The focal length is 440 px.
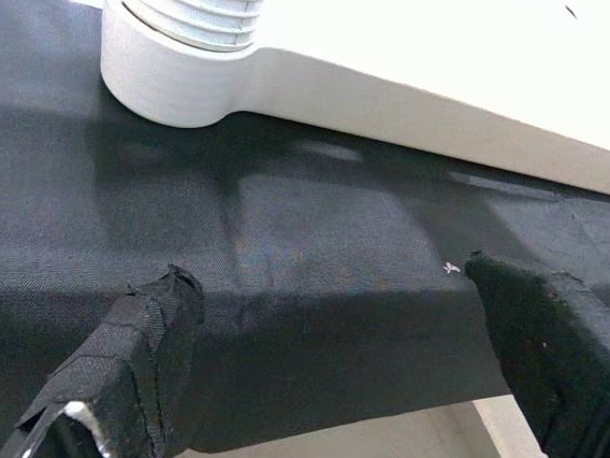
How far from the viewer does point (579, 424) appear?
6.6 cm

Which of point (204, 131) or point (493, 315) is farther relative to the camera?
point (204, 131)

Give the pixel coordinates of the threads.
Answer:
[200, 11]

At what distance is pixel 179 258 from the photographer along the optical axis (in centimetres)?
14.6

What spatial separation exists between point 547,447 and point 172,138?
0.159 m

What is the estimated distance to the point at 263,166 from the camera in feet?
0.622

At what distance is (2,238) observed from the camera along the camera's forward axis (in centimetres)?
12.6

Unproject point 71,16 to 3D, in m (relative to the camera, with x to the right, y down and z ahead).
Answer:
(-0.100, -0.091, 0.187)

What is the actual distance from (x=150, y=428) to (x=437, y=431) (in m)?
1.050

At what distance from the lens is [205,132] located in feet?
0.612

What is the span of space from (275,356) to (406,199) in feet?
0.343

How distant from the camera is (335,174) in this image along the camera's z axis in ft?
0.679

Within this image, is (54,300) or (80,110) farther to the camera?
(80,110)

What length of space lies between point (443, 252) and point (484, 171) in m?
0.098

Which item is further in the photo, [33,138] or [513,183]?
[513,183]

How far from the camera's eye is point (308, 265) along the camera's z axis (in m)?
0.167

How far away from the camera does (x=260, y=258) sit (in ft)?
0.523

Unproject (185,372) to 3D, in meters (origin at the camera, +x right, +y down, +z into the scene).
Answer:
(-0.025, 0.030, 0.092)
